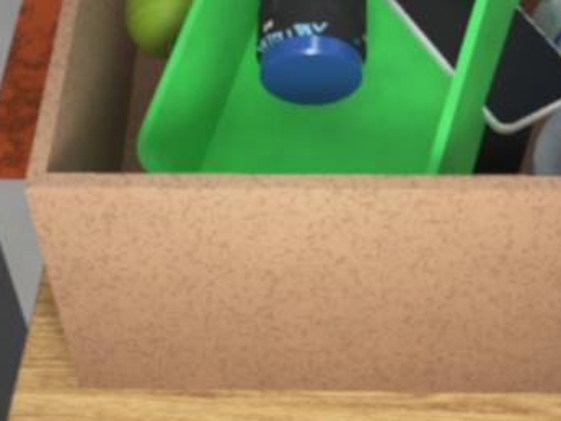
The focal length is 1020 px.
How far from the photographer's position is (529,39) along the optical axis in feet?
2.307

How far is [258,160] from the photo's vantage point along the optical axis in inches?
28.51

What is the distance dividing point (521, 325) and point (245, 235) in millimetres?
195

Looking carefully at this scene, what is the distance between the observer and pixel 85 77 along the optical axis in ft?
2.185

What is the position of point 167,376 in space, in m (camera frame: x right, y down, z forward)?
(-0.078, 0.113, 0.700)

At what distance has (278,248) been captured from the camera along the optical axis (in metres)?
0.586

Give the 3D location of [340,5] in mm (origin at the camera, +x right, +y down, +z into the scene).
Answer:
(40, -138, 680)

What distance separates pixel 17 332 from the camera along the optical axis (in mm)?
1633

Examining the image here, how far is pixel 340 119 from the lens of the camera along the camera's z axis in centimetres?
72.1

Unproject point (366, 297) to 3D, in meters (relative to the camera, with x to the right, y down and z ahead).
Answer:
(0.052, 0.053, 0.625)

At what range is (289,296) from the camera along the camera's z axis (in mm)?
624

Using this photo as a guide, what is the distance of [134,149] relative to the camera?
0.852 m

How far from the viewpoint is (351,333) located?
65.7cm
